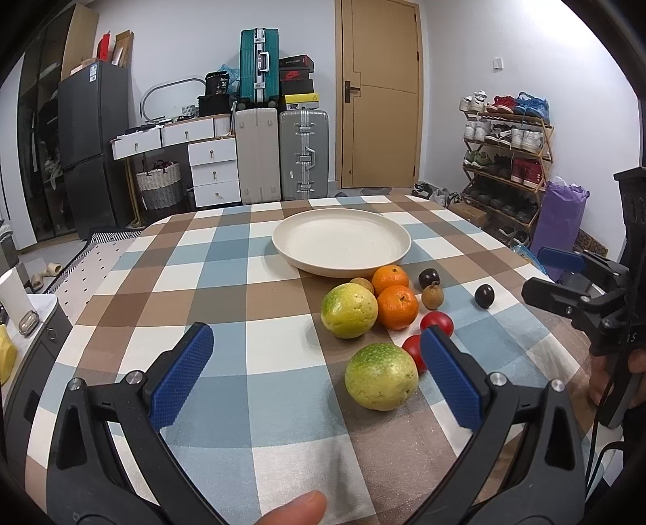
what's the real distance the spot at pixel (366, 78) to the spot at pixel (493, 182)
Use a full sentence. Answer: The distance of the spot at pixel (366, 78) from the spot at pixel (493, 182) is about 1.63 m.
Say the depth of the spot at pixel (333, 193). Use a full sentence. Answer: The depth of the spot at pixel (333, 193) is 2.50 m.
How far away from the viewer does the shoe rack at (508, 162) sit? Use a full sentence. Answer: The shoe rack at (508, 162) lies at roughly 1.33 m from the camera.
